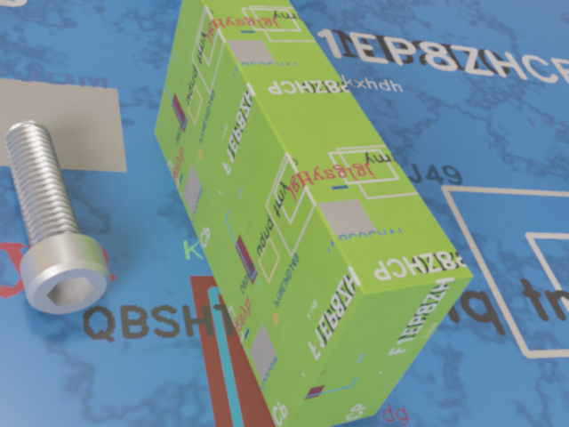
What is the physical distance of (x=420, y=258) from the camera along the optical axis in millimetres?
238

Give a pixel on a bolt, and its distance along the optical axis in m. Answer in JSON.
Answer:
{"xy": [52, 228], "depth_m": 0.289}

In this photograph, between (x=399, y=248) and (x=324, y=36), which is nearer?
(x=399, y=248)

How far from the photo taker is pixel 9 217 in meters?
0.32

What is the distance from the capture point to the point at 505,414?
12.58 inches

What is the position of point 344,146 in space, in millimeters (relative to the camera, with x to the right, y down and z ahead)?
(21, -24, 267)

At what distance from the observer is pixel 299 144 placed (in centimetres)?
26.0

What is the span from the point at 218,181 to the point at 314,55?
0.06 metres

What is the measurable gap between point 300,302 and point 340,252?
34 mm

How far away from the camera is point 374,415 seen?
300mm

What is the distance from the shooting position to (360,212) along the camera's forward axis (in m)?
0.24

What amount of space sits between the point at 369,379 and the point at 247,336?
5.5 cm

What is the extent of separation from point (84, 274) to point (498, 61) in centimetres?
36.9

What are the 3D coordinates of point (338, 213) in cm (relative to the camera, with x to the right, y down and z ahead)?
(1.7, 0.0, 24.2)

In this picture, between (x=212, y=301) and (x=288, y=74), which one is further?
(x=212, y=301)

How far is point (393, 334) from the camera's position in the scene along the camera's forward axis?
0.820 feet

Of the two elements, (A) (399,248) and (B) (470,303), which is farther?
(B) (470,303)

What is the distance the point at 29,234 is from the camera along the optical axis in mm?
295
